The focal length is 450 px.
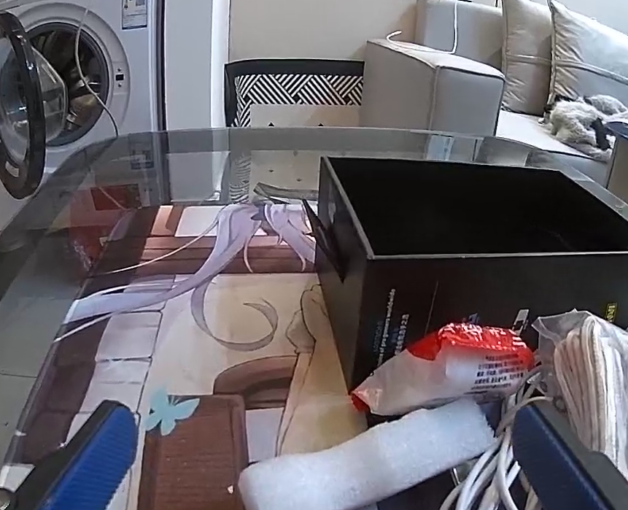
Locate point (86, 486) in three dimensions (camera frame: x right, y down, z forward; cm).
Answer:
(-4.8, 4.7, 7.5)

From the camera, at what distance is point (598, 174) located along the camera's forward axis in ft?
3.459

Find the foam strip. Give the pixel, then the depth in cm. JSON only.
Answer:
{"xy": [366, 468], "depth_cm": 13.0}

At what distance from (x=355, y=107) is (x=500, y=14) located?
697 mm

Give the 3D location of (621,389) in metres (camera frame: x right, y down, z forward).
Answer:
(0.113, 0.049, 0.131)

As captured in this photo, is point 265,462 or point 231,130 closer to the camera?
point 265,462

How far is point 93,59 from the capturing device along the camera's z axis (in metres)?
1.009

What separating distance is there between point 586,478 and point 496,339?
0.087 metres

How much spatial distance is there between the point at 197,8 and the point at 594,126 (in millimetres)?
1148

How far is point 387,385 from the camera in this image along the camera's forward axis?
0.578 feet

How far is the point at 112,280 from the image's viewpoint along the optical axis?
275 mm

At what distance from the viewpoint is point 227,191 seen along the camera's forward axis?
415 mm

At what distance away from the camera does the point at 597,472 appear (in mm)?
69

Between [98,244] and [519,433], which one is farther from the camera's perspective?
[98,244]

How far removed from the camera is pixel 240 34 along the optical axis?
5.053ft

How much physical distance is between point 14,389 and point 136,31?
107.5 centimetres

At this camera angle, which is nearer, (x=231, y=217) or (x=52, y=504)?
(x=52, y=504)

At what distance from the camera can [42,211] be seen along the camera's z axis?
37.1 cm
